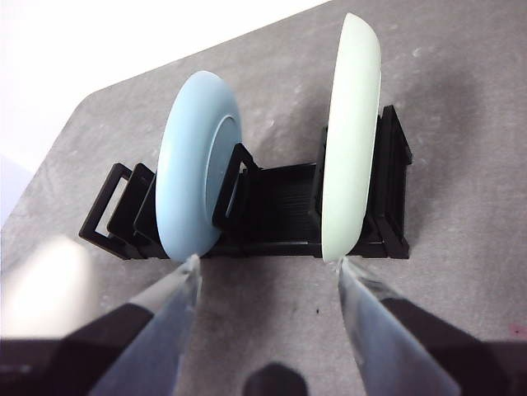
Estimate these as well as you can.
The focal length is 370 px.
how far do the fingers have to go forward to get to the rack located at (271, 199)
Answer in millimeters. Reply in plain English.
Along the gripper's pointing direction, the rack located at (271, 199) lies ahead of the fingertips by 311 mm.

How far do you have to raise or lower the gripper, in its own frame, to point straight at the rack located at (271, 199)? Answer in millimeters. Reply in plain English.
The up/down move of the end effector in its own frame that lines it up with the rack located at (271, 199) is 96 mm down.

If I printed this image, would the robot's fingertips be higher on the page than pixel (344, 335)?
Yes.

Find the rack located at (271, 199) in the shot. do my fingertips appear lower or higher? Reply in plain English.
The fingertips are lower in the shot.

